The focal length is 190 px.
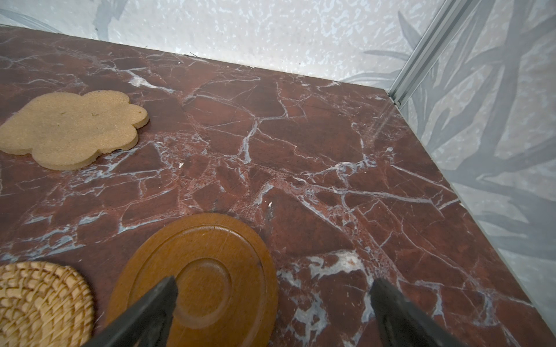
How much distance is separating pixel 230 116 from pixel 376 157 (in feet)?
0.69

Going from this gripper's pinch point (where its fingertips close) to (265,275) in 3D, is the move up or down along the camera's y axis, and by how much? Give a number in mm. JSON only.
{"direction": "down", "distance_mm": 21}

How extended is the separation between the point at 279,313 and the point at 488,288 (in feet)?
0.67

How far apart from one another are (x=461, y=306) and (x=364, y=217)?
101mm

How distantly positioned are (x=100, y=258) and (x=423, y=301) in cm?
26.2

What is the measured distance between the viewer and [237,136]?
0.815 ft

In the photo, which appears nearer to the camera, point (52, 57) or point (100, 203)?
point (100, 203)

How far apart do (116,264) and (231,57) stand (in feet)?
1.25

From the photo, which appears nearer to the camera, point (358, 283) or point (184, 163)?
point (358, 283)

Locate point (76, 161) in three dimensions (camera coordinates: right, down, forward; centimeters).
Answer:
(-18.1, -1.2, 18.3)

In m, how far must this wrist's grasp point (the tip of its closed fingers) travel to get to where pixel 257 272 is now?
0.06

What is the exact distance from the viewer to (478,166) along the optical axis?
0.30 meters

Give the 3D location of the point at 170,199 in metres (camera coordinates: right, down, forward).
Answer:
(-0.092, 0.021, 0.182)

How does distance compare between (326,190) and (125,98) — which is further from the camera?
(125,98)

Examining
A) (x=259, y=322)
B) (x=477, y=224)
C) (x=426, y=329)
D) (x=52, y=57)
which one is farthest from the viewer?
(x=52, y=57)

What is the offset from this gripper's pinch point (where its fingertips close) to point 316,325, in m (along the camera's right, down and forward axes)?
(0.035, 0.053, 0.050)

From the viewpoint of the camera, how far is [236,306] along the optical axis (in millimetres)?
136

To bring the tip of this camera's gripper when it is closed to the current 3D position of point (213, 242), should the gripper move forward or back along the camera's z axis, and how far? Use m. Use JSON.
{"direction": "forward", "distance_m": 0.063}

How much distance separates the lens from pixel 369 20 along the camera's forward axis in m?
0.36

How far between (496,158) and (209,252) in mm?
396

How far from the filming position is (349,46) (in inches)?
15.37

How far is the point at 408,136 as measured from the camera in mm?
317

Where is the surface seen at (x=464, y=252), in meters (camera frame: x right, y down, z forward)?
(0.202, 0.076, 0.204)

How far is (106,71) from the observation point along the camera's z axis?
11.19 inches

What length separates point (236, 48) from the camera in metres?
0.39

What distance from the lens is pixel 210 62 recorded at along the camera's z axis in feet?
1.15

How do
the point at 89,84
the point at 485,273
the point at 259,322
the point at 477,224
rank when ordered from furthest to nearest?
the point at 89,84 → the point at 477,224 → the point at 485,273 → the point at 259,322
